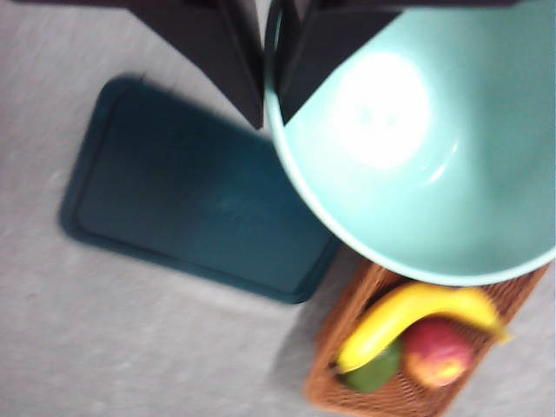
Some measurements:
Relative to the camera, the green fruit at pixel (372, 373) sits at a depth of 407 millimeters.
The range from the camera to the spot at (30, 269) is 369 millimeters.
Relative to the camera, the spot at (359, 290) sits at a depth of 380 millimeters.
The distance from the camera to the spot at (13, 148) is 329 millimeters.
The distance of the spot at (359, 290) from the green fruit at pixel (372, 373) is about 96 millimeters.
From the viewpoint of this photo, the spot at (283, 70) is 92 millimeters away.
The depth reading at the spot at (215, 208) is 380 millimeters.
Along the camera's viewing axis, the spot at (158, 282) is 400 millimeters out.
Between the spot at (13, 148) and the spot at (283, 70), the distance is 322 millimeters.
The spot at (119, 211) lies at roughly 361 millimeters from the camera.
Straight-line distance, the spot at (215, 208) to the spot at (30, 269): 181 millimeters.
